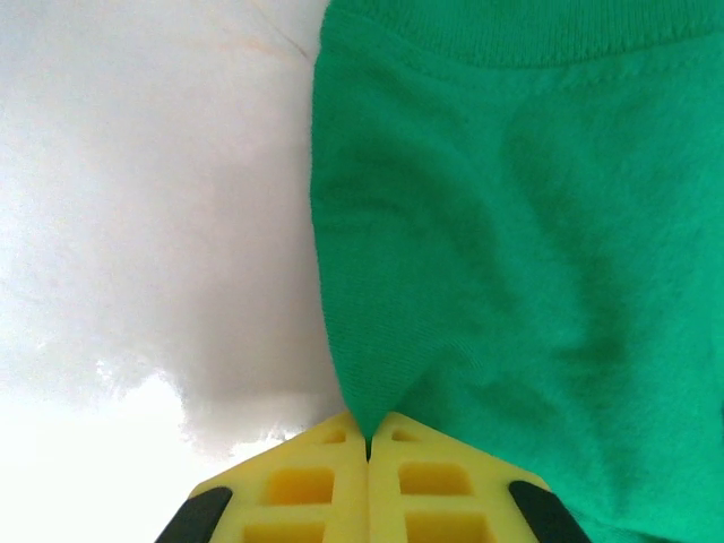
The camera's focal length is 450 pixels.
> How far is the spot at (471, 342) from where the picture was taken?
100 mm
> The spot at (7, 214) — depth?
89 mm
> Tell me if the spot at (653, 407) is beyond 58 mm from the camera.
Yes
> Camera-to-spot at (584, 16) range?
95 mm
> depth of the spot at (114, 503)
103 mm
